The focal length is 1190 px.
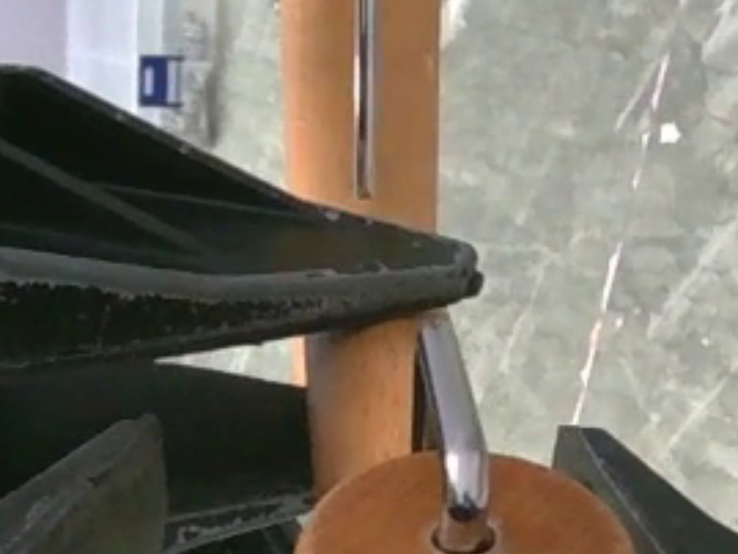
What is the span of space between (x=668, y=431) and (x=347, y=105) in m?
0.182

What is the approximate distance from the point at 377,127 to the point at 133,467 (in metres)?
0.090

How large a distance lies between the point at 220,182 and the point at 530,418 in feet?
0.804

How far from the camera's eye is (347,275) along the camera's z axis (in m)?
0.160

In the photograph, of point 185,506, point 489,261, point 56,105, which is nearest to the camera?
point 185,506

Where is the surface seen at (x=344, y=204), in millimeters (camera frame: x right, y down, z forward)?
(-4, -13, 211)

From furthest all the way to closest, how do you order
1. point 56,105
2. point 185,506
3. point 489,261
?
point 489,261 > point 56,105 > point 185,506

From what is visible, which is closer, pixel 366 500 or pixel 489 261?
pixel 366 500

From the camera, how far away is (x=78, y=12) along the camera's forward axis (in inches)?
27.56

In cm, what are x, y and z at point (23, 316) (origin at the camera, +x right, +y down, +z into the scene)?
(-4.0, 0.5, 13.9)

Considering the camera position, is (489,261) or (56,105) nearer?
(56,105)

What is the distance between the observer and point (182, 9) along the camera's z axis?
2.033ft

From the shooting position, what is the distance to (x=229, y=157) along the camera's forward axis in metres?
0.628

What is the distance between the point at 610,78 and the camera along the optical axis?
362 millimetres

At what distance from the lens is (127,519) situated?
0.445 feet

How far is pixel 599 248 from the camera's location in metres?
0.369

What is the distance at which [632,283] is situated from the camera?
357 mm

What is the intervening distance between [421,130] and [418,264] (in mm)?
56

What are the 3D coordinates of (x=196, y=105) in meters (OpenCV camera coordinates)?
(-0.091, -0.090, 0.634)

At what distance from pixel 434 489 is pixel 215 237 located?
0.076 metres

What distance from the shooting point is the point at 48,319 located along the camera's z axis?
0.462 feet

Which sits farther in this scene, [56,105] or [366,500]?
[56,105]

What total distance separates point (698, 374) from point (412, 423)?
182 mm
